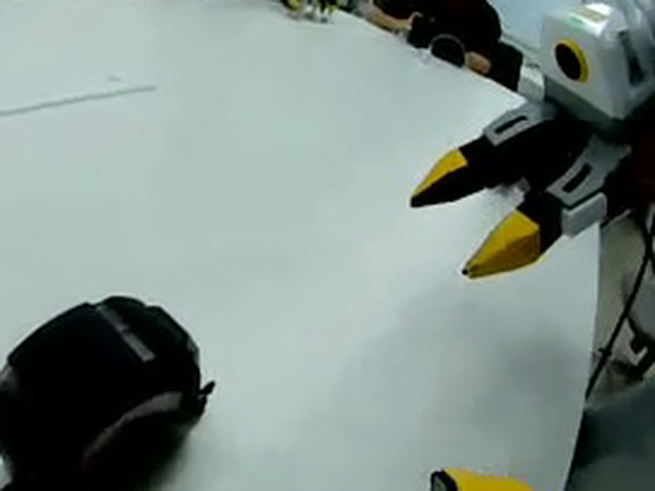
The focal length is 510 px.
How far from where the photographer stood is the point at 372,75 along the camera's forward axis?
3.625ft

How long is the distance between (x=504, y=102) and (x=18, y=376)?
1.619 m

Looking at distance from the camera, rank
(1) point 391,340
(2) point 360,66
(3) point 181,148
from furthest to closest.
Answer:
(2) point 360,66
(3) point 181,148
(1) point 391,340

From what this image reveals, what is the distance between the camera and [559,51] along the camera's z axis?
0.288 meters

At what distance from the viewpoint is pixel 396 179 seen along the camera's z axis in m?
0.629

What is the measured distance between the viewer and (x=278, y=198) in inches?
18.83

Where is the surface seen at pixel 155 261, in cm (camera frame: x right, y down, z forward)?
(-11.9, 1.1, 33.9)

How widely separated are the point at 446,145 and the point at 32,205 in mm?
682

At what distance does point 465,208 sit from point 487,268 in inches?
14.29

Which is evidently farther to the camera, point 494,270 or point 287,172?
point 287,172

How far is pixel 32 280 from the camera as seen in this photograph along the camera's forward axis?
0.913 feet

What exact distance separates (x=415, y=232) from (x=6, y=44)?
628 mm

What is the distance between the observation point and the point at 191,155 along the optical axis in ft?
1.610

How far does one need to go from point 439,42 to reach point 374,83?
86.4 centimetres

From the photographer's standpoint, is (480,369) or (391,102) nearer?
(480,369)

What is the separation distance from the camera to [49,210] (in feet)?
1.112

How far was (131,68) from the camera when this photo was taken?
2.131ft

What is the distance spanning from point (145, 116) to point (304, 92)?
34.0cm

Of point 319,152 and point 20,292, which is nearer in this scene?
point 20,292

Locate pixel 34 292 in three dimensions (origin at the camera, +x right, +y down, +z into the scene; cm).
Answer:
(-17.6, 3.0, 27.2)

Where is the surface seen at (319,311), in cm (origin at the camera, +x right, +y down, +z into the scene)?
(-0.5, 4.7, 36.5)

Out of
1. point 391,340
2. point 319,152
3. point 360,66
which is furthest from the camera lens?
point 360,66

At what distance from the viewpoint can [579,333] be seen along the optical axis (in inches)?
19.52
